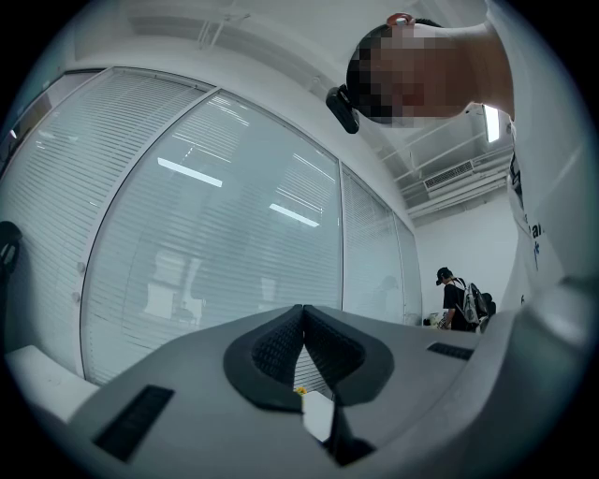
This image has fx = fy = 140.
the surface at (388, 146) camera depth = 174.9 cm
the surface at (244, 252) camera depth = 49.5 cm
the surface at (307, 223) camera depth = 70.9 cm
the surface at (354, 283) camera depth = 79.4 cm
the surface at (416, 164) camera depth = 183.6 cm
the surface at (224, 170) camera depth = 51.1 cm
